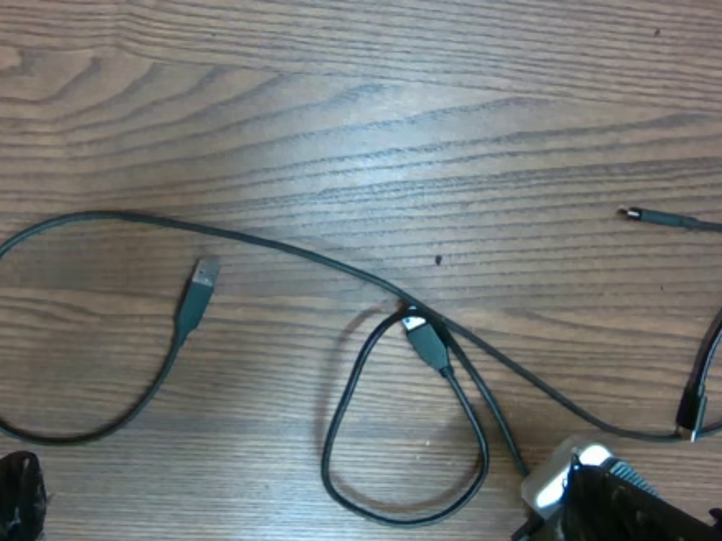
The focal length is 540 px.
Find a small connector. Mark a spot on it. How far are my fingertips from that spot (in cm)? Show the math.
Where the fingertips would meet: pixel (307, 485), depth ≈ 9.5 cm
Small connector: pixel (421, 334), depth ≈ 30.4 cm
Ahead = object depth - fingertip depth = 30.4 - 9.5 = 20.9 cm
Right of the fingertips ≈ 6.3 cm
Down from the fingertips ≈ -1.2 cm
Straight-line distance = √(ahead² + right² + down²) = √(20.9² + 6.3² + (-1.2)²) = 21.9 cm
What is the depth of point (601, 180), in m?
0.307
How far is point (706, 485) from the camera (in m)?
0.347
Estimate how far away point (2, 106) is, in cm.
27.2
